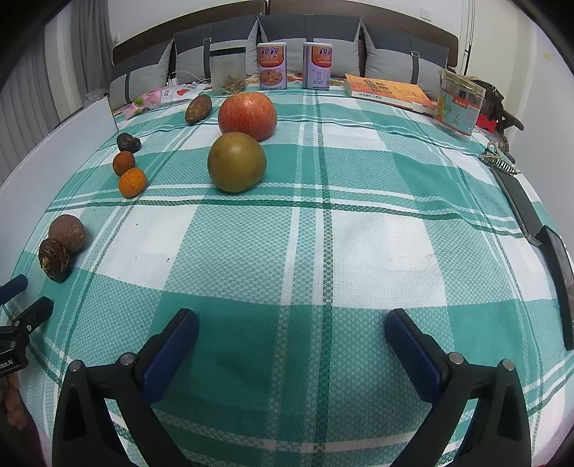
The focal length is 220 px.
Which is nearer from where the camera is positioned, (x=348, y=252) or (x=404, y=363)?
(x=404, y=363)

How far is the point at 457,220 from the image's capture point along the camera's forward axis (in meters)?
0.153

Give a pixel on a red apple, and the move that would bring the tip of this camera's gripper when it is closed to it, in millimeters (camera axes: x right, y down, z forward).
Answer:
(247,115), offset (-45, -173, 68)

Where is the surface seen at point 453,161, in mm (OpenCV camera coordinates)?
(219, -114, 220)

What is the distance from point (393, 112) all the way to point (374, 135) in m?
0.163

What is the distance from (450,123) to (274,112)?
33.2 cm

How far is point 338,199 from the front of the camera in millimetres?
167

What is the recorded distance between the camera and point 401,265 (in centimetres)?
13.0

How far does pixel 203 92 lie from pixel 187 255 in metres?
0.527

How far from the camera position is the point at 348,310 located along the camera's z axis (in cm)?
11.3

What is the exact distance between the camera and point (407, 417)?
74 millimetres

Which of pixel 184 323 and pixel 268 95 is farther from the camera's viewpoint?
pixel 268 95

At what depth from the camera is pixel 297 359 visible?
0.098 metres

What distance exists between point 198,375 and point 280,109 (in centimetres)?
36.2

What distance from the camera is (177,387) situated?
0.085 m

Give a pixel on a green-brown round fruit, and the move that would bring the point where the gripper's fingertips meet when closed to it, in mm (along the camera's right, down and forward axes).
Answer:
(237, 161), offset (-39, -98, 20)

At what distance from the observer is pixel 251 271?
0.128 m

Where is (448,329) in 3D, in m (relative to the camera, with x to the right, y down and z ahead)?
(0.096, 0.050, 0.101)

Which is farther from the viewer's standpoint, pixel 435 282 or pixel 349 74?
pixel 349 74
